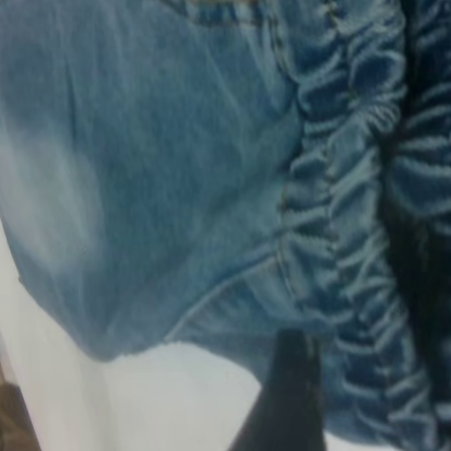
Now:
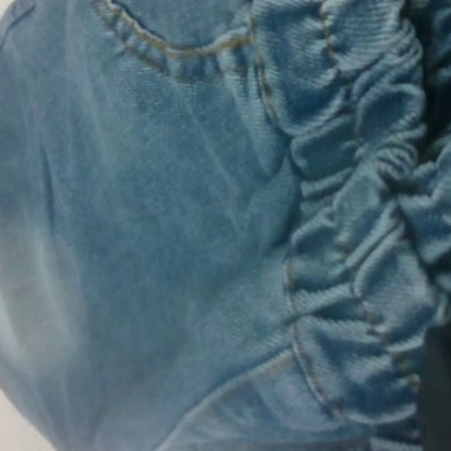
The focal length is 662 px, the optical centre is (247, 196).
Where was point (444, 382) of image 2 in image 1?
on the gripper
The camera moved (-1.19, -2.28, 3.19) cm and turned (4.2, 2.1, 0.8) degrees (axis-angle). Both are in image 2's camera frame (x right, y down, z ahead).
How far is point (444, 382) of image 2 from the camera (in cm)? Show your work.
Match in image 1: it moves with the camera, so can't triangulate
Depth: about 11.4 cm
